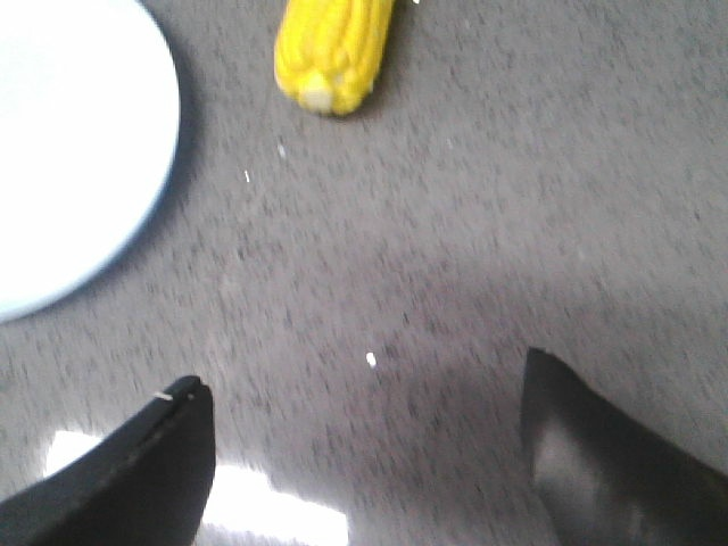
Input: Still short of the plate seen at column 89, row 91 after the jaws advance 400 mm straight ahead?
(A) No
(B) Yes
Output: A
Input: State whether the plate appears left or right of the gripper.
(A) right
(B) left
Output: B
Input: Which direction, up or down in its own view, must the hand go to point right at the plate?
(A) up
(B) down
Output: A
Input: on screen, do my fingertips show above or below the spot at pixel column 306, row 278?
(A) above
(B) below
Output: B
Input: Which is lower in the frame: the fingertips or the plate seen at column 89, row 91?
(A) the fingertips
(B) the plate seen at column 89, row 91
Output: A
